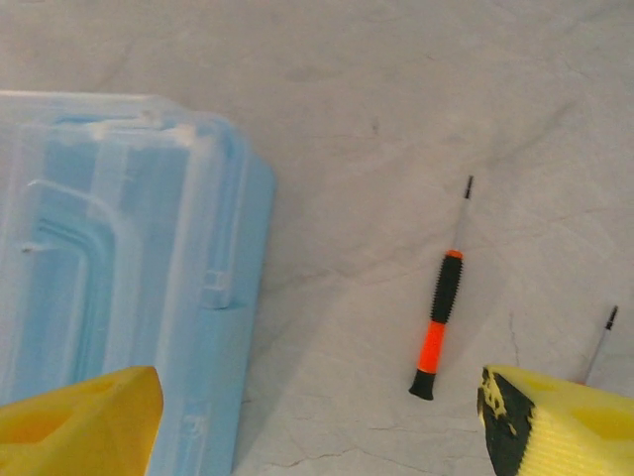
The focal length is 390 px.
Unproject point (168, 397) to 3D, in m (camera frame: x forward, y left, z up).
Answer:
(0.199, 0.074, -0.081)

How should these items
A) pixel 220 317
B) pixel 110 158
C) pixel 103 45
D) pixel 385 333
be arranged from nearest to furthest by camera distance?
pixel 220 317, pixel 110 158, pixel 385 333, pixel 103 45

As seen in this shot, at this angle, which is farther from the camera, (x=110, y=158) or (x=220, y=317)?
(x=110, y=158)

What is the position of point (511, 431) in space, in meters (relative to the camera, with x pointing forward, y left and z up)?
(0.079, -0.041, -0.039)

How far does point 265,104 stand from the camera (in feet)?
0.992

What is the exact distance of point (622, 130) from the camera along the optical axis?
0.238 m

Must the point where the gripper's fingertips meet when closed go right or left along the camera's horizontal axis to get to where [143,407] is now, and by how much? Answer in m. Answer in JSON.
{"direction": "left", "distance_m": 0.039}

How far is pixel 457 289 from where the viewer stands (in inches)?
9.79

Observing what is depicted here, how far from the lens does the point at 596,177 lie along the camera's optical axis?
23.9 cm

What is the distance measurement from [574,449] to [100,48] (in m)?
0.427

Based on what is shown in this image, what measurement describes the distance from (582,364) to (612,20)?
21.6 centimetres

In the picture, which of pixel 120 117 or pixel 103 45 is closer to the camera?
pixel 120 117

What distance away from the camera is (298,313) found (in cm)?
28.1

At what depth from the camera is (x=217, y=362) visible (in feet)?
0.708

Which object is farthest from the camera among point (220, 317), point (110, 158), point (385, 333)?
point (385, 333)

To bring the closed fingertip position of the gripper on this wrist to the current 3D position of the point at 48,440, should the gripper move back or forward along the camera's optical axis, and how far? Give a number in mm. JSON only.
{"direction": "back", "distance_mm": 32}

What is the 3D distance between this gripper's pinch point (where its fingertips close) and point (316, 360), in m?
0.189

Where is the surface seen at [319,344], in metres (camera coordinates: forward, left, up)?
(0.275, -0.005, -0.074)

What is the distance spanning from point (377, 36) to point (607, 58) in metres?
0.148

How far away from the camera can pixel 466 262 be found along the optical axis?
0.835 feet

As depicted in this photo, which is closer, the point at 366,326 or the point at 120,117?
the point at 120,117

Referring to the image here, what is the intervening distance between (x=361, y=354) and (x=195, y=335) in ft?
0.382

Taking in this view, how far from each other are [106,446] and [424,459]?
23.6 cm

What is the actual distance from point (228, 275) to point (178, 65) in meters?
0.212

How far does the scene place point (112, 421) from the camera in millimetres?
73

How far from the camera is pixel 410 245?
0.265 metres

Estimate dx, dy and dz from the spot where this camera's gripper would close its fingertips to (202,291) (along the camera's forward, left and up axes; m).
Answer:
(0.115, 0.060, 0.007)
